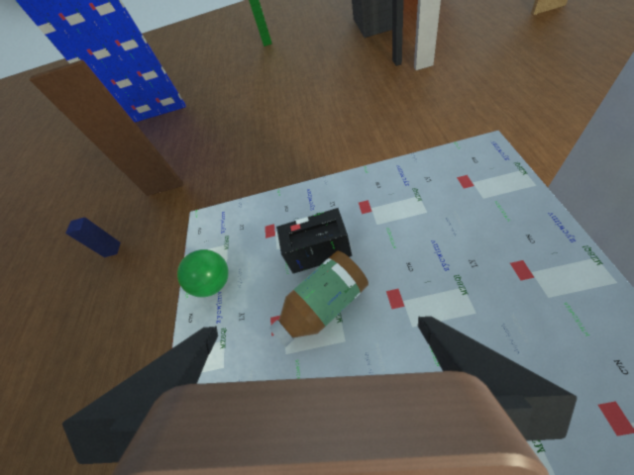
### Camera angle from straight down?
36°

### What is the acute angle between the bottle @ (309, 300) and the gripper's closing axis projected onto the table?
38°

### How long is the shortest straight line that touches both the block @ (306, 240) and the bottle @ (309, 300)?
0.9 cm

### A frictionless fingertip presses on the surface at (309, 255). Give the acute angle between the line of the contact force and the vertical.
90°

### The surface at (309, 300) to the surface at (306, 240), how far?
8.6 cm

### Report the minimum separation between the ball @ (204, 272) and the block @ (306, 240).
8.4 cm

